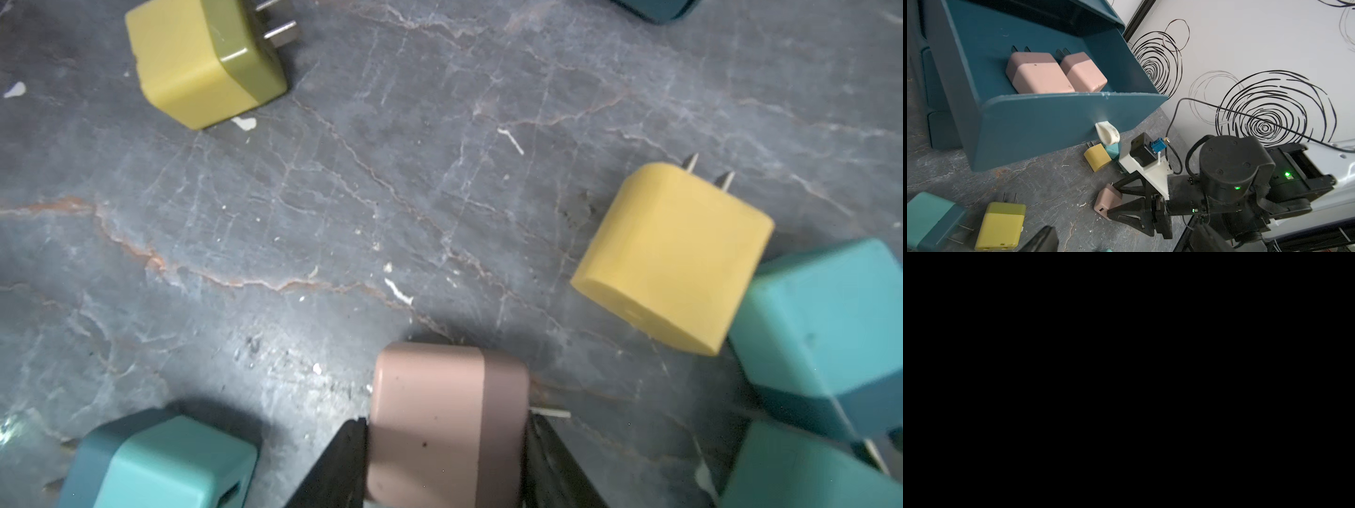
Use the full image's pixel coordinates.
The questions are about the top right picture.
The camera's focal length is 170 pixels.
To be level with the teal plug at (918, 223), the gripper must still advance 49 millimetres.
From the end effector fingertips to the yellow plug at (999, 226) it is 184 millimetres.
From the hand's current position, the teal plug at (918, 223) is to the left.
